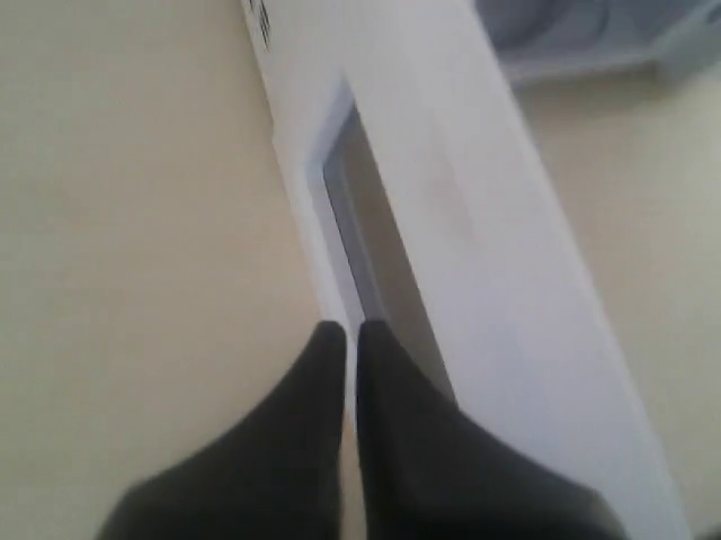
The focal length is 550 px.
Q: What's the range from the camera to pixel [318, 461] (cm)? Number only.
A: 6.8
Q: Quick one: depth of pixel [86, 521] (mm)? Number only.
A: 324
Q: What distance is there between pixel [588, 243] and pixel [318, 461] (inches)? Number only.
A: 17.1
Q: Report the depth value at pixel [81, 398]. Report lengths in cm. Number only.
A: 33.9
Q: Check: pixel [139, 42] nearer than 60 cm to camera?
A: yes
